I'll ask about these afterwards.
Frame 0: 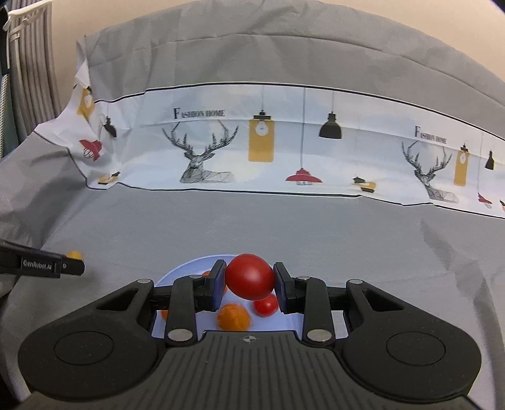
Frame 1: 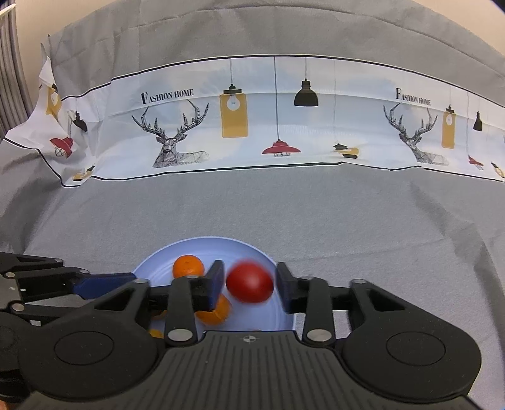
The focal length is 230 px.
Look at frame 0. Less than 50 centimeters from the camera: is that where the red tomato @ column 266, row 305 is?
yes
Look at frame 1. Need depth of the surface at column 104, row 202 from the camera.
40.1 centimeters
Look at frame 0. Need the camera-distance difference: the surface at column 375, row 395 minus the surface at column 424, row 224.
-36.6 centimeters
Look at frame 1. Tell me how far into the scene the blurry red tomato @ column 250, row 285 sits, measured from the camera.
12.8 centimeters
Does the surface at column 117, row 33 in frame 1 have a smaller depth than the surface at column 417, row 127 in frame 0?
yes
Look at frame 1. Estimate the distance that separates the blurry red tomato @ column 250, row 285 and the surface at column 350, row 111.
53.2 centimeters
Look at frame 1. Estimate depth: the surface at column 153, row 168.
48.0 centimeters
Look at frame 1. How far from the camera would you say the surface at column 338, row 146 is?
50.3 centimeters
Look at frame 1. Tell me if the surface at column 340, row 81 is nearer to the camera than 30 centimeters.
no
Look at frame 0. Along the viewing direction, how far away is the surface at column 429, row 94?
44.4 centimeters
